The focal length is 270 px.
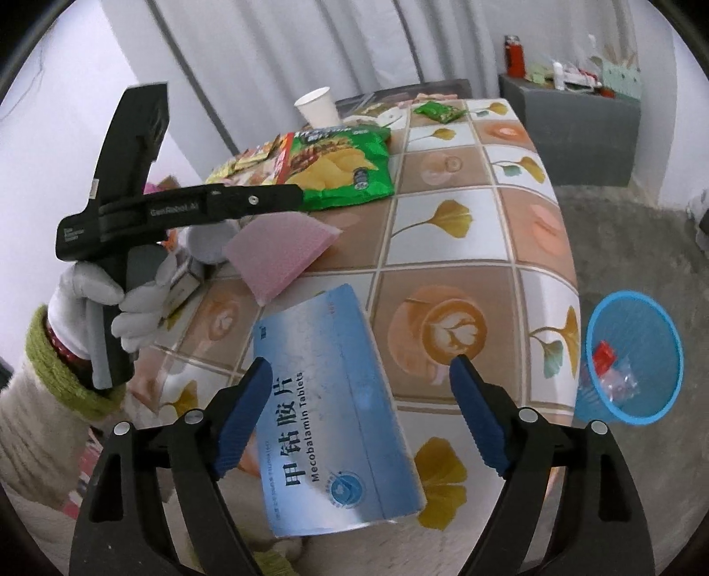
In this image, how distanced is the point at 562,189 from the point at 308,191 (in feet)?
3.383

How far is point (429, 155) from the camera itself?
291mm

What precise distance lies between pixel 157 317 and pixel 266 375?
0.127 meters

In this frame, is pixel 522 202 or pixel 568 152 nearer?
pixel 522 202

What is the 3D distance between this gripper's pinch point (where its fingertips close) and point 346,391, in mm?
16

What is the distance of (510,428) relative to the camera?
67mm

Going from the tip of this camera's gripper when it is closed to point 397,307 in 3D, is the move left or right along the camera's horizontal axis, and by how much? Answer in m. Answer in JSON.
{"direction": "right", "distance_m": 0.022}

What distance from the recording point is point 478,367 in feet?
0.449

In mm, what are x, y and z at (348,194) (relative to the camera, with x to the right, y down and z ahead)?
(-15, -101, 269)

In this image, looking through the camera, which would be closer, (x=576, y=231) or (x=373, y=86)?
(x=576, y=231)

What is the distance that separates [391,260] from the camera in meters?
0.206

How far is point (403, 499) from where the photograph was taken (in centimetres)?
8.3

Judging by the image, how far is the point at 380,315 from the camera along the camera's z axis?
0.179 metres

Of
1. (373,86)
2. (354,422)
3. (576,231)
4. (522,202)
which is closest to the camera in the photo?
(354,422)

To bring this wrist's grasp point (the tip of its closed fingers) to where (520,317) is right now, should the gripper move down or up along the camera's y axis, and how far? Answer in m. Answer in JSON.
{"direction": "up", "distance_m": 0.021}

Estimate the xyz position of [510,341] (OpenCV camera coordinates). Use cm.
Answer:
(8.5, 2.9, 13.9)

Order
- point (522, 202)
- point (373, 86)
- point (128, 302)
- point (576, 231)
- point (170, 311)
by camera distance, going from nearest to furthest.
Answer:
point (128, 302), point (522, 202), point (170, 311), point (576, 231), point (373, 86)

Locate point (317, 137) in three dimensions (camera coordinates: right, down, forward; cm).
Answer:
(-5.8, -19.6, 30.2)

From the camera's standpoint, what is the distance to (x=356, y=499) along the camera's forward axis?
0.088 metres

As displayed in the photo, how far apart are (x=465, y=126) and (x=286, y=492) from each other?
44.1cm

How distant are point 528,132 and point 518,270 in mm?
876

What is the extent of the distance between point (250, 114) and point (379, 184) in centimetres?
119.6

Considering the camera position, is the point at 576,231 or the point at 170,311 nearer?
the point at 170,311

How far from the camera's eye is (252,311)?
22.4cm

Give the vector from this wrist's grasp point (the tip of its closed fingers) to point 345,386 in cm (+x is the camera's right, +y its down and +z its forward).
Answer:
(-0.9, 0.8, -0.7)

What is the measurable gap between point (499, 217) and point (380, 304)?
0.400ft

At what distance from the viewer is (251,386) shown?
9.4 centimetres
